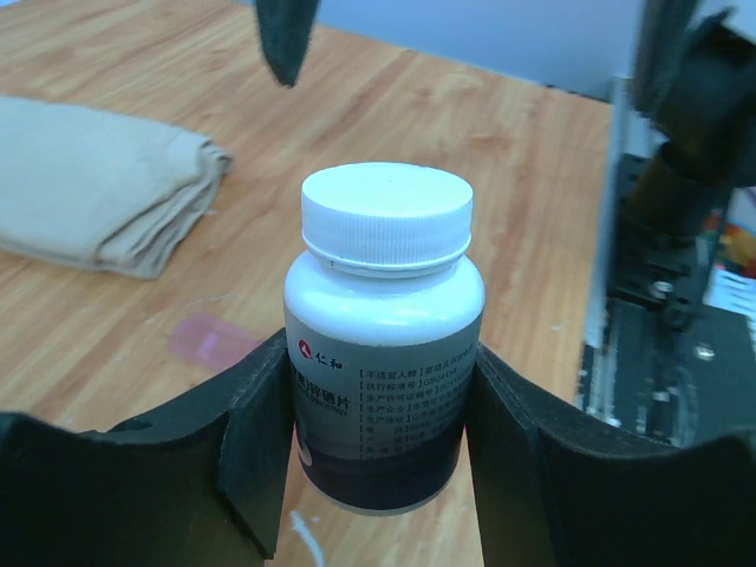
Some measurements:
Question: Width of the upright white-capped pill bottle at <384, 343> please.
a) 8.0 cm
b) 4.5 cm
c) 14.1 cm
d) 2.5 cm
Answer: b)

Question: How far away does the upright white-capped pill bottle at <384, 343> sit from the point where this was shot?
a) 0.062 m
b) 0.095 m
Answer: b)

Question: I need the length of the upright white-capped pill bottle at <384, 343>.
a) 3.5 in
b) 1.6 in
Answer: a)

